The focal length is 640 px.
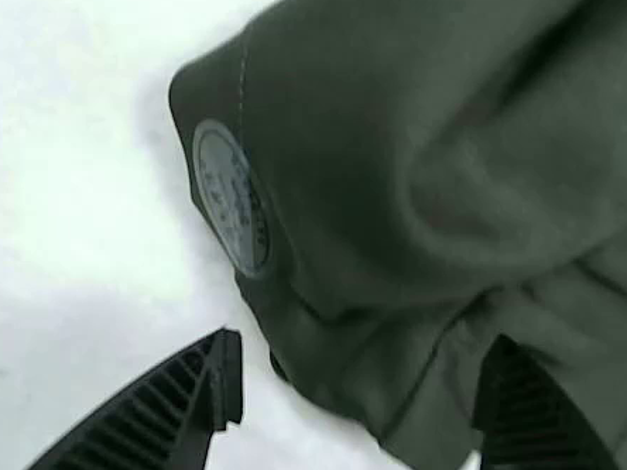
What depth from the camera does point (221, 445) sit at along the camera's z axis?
0.641 feet

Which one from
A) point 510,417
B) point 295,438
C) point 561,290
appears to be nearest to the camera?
point 510,417

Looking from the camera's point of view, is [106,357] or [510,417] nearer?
[510,417]

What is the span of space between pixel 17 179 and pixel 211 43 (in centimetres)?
6.7

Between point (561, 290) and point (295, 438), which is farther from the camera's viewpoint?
point (295, 438)

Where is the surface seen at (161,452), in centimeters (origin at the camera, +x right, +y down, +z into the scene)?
(-2.3, 3.3, 9.6)

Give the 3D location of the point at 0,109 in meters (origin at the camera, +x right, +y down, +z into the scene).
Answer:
(-0.084, -0.034, 0.169)

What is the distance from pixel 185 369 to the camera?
11.7cm

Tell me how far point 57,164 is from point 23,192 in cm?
1.4

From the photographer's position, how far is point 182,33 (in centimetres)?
16.2

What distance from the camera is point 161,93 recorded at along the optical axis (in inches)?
6.55

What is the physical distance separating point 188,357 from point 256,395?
0.07 m

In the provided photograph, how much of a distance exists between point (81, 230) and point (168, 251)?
1.01 inches

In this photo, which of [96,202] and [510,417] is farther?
[96,202]

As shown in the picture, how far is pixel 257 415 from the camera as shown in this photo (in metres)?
0.19

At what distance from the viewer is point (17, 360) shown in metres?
0.19

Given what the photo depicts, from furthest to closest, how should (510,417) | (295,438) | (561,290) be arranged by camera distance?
(295,438)
(561,290)
(510,417)

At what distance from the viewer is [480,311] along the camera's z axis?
0.508 feet

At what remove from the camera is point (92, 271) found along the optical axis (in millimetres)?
182

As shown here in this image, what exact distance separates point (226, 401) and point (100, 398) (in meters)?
0.09

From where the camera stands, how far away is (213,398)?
120 millimetres

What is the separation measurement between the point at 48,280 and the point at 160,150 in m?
0.05

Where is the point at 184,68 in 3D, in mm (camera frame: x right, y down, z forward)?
(-31, -39, 151)
